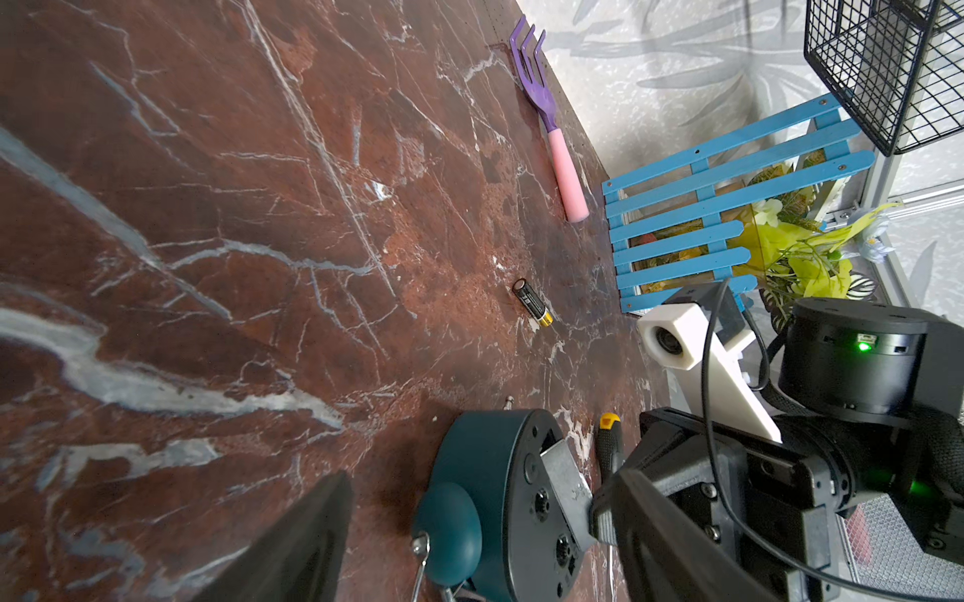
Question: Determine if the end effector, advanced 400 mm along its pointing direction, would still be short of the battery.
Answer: Nope.

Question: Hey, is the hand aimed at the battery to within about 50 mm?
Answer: Nope.

